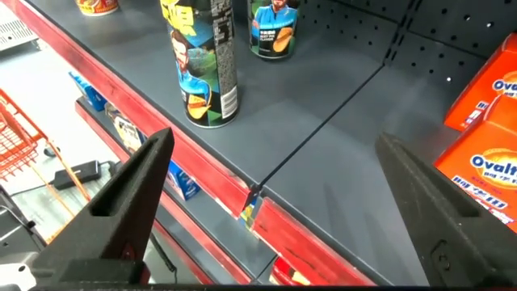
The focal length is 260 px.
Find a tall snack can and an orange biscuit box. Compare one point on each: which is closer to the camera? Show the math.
Tall snack can: pixel (199, 18), depth ≈ 21.7 cm
Orange biscuit box: pixel (494, 81), depth ≈ 28.2 cm
Comparison: 21.7 < 28.2
Closer to the camera: tall snack can
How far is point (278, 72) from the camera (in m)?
0.384
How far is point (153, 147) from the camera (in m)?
0.102
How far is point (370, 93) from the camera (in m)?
0.361
